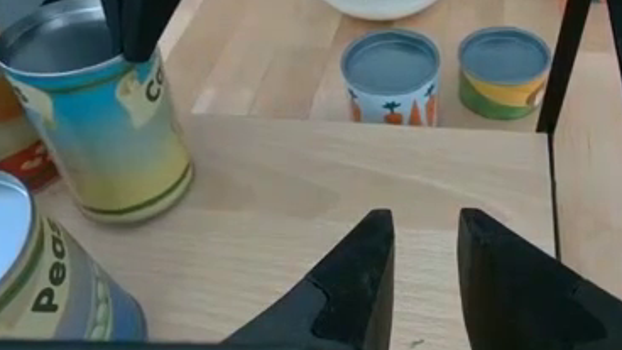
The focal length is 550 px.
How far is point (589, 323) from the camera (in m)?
0.06
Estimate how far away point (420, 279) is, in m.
0.26
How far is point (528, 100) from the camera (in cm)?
37.5
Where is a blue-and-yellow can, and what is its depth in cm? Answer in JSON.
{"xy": [93, 97], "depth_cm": 24.0}
